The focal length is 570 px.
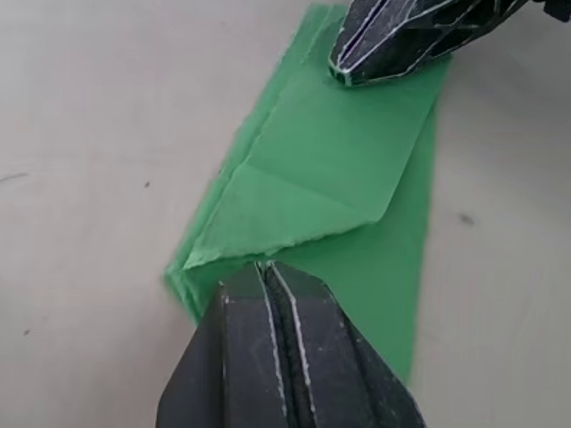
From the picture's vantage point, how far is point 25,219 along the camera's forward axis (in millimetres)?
107

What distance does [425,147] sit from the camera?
146 millimetres

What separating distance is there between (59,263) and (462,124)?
0.11 m

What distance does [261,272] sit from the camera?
3.73 inches

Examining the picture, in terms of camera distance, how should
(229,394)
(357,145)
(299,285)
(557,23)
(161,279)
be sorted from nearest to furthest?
1. (229,394)
2. (299,285)
3. (161,279)
4. (357,145)
5. (557,23)

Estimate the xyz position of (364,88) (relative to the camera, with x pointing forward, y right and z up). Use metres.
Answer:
(0.152, 0.020, 0.032)

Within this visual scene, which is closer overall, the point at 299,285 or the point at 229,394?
the point at 229,394

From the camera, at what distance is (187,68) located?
143 millimetres

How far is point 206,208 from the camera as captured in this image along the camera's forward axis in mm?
118

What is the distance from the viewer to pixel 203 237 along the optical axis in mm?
113

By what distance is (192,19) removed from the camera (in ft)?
0.51

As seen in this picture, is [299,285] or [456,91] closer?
[299,285]

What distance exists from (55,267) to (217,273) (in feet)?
0.10

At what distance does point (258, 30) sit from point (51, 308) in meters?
0.10

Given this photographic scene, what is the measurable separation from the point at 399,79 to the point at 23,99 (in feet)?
0.31

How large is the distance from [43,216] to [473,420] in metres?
0.09

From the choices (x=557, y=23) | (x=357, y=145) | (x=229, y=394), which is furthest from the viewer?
(x=557, y=23)

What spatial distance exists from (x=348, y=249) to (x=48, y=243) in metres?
0.06

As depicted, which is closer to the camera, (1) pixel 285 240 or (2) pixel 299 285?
(2) pixel 299 285

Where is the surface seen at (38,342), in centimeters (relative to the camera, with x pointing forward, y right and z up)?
(9.3, -4.3, -2.2)

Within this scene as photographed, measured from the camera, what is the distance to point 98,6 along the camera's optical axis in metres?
0.15

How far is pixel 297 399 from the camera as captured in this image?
6.3 cm

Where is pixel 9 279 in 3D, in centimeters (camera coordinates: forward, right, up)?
(9.9, -5.1, -1.2)
